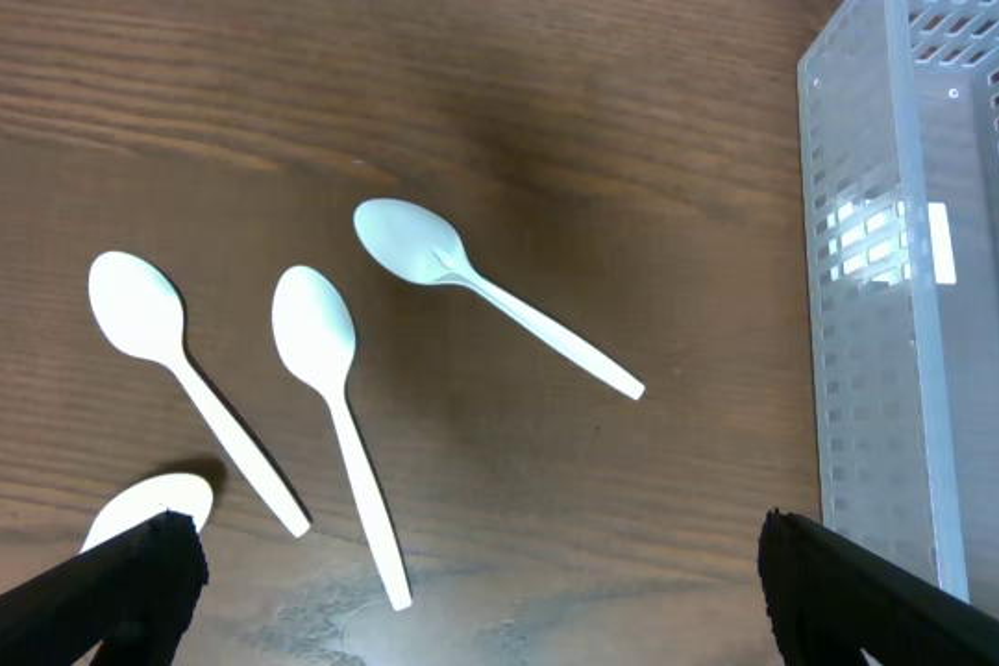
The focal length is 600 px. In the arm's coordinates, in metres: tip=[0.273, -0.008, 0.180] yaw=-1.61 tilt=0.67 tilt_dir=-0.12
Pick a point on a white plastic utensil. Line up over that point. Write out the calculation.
White plastic utensil: pixel (176, 493)
Where the gripper would land: (445, 492)
Error right in the image: about -0.120 m
Error up in the image: about -0.001 m
Image right, in the arm's axes = (cos(yaw), sin(yaw)) = (cos(-1.61), sin(-1.61)) = (-0.039, -0.999)
Image up, in the arm's axes = (-sin(yaw), cos(yaw)) = (0.999, -0.039)
Move = error right * image right + error up * image up = -0.120 * (-0.039, -0.999) + (-0.001) * (0.999, -0.039) = (0.004, 0.120) m
New position = tip + move = (0.273, -0.008) + (0.004, 0.120) = (0.277, 0.112) m
Distance to move = sqrt(0.004^2 + 0.120^2) = 0.120 m
Lined up before moving (within 0.02 m)? 0.120 >= 0.02, so no
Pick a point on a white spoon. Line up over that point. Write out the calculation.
White spoon: pixel (311, 317)
Where the gripper would land: (445, 492)
Error right in the image: about -0.066 m
Error up in the image: about 0.082 m
Image right, in the arm's axes = (cos(yaw), sin(yaw)) = (cos(-1.61), sin(-1.61)) = (-0.039, -0.999)
Image up, in the arm's axes = (-sin(yaw), cos(yaw)) = (0.999, -0.039)
Move = error right * image right + error up * image up = -0.066 * (-0.039, -0.999) + 0.082 * (0.999, -0.039) = (0.084, 0.063) m
New position = tip + move = (0.273, -0.008) + (0.084, 0.063) = (0.357, 0.055) m
Distance to move = sqrt(0.084^2 + 0.063^2) = 0.105 m
Lined up before moving (within 0.02 m)? 0.105 >= 0.02, so no
